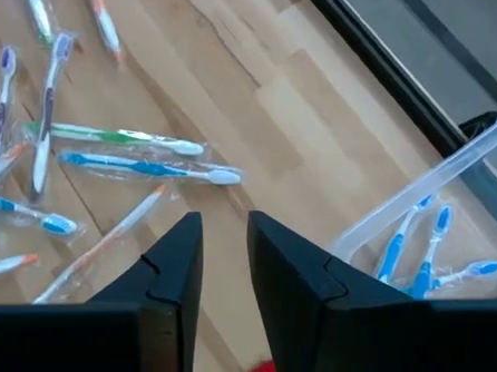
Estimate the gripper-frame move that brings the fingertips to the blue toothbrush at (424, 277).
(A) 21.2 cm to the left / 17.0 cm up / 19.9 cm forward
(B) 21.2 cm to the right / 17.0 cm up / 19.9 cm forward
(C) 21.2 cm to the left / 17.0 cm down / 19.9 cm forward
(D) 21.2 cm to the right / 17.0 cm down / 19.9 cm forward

D

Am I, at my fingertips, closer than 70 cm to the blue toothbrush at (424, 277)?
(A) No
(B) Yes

B

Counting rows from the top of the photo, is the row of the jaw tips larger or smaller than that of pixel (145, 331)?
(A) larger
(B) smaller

B

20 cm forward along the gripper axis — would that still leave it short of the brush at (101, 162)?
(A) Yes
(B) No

A

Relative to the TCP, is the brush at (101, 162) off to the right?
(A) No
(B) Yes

A

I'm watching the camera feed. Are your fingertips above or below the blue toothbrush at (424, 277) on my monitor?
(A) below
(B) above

B

